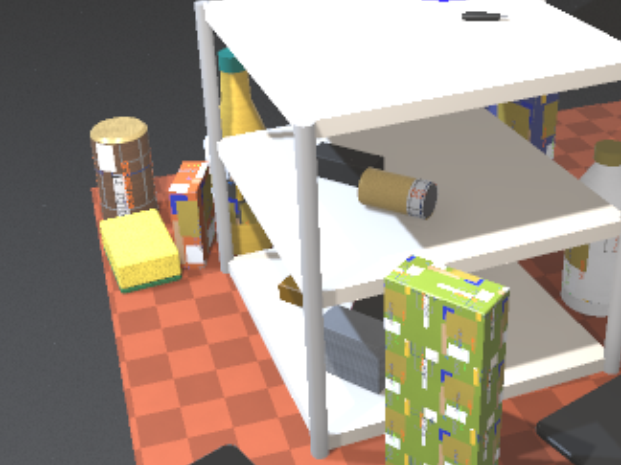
From the camera's viewpoint, the closer of the box at (x=344, y=163) and the sponge at (x=140, y=251) is the box.
The estimated depth of the spot at pixel (x=368, y=402) from the camera is 84.0 cm.
Out of the spot at pixel (x=535, y=113) and the spot at pixel (x=413, y=446), closest to the camera is the spot at pixel (x=413, y=446).
The spot at pixel (x=253, y=423) sits 84.4 cm from the camera.
The spot at pixel (x=278, y=322) appears at a camera distance of 94.1 cm.
The z-distance from the camera to the spot at pixel (x=520, y=58) is 73.6 cm.
